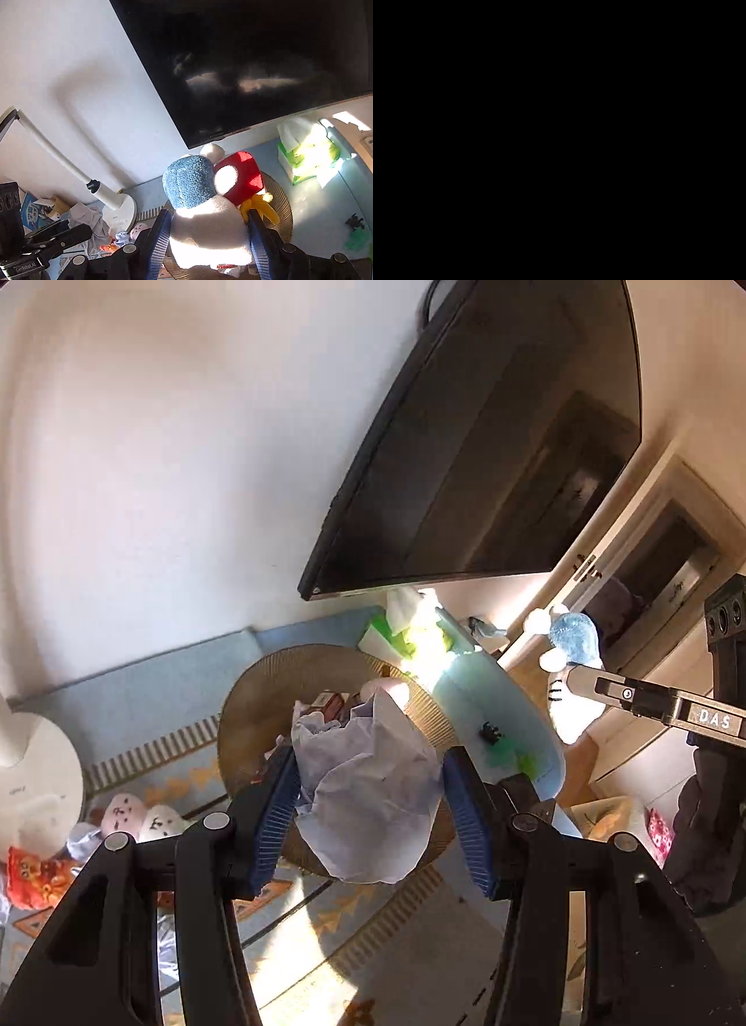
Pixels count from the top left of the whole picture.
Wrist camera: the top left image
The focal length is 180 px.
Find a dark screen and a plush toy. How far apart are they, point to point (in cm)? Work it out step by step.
Dark screen: pixel (263, 48), depth ≈ 20.9 cm
Plush toy: pixel (205, 223), depth ≈ 10.6 cm
Difference in the image plane ≈ 22.2 cm
Depth difference = 20.9 - 10.6 = 10.3 cm
Straight-line distance = sqrt(difference in the image plane^2 + depth difference^2) = sqrt(22.2^2 + 10.3^2) = 24.5 cm
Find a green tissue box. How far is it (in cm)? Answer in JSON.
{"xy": [307, 156], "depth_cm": 34.6}
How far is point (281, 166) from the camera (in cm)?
42.6
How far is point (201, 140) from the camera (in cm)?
32.1
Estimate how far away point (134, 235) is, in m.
0.400
